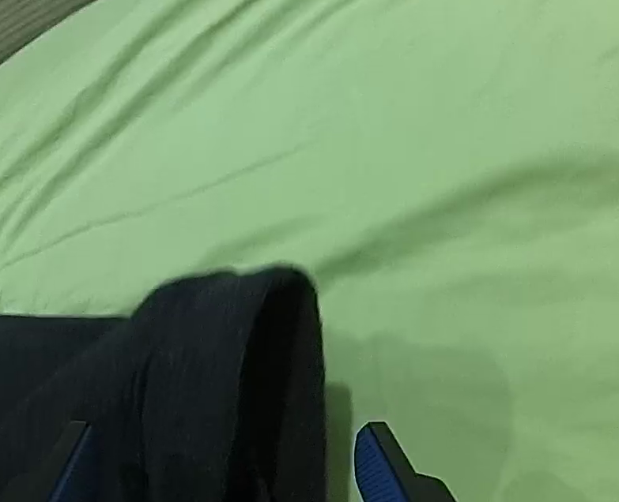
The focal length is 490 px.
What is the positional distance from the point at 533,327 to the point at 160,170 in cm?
22.2

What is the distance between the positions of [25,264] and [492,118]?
298mm

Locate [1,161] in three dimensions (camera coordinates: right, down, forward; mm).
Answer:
(-260, -85, 354)

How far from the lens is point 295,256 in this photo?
217mm

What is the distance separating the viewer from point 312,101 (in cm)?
26.2

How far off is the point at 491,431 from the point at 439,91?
0.162 metres

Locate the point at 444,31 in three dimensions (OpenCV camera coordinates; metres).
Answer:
(0.080, -0.125, 0.250)

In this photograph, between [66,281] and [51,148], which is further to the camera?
[51,148]

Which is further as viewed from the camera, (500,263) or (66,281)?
(66,281)

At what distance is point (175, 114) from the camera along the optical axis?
30.0cm

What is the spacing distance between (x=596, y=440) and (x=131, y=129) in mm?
314

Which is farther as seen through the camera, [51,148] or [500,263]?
[51,148]

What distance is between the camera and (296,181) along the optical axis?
0.241m

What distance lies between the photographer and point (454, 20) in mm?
251

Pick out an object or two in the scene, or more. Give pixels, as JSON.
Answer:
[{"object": "pants", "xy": [152, 455]}]

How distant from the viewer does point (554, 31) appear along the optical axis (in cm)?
22.6

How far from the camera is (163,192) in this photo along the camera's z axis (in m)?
0.274

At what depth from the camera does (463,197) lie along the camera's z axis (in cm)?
19.8
